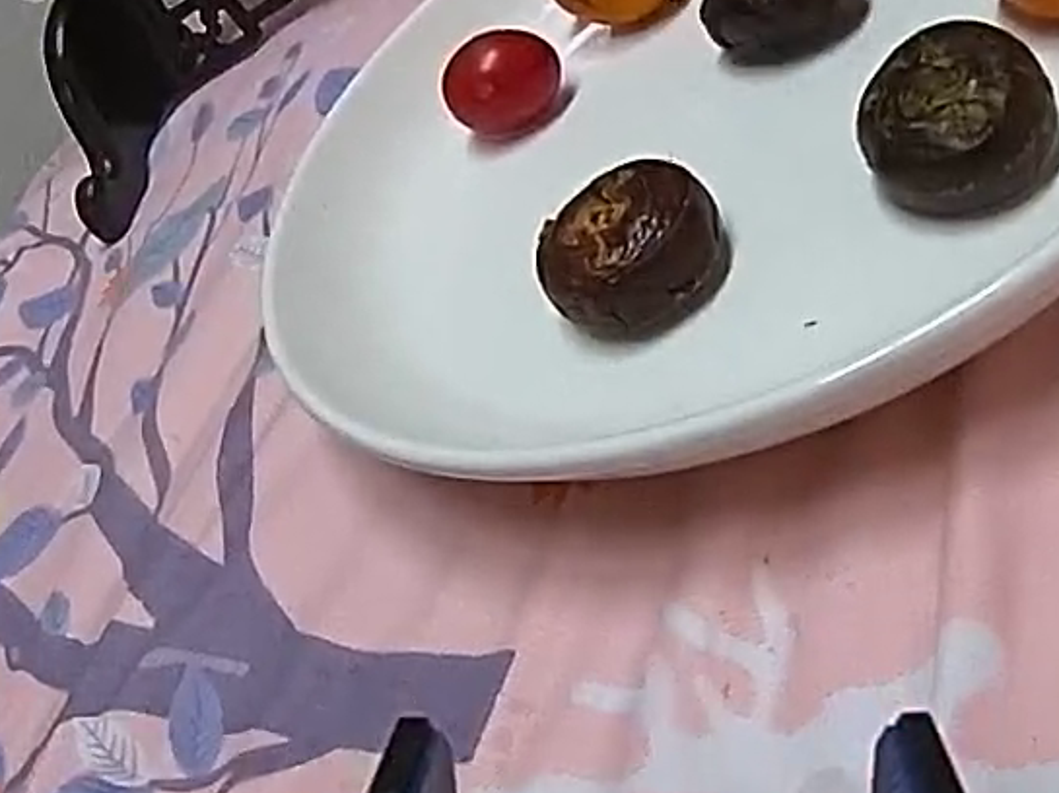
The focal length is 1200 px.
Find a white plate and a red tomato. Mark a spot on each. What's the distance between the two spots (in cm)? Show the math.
White plate: pixel (414, 331), depth ≈ 28.6 cm
Red tomato: pixel (500, 76), depth ≈ 31.3 cm
Difference in the image plane ≈ 7.4 cm
Depth difference = 31.3 − 28.6 = 2.7 cm
Straight-line distance = √(difference in the image plane² + depth difference²) = √(7.4² + 2.7²) = 7.9 cm
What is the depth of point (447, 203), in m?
0.323
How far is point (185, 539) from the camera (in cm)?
29.3
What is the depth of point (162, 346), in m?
0.376
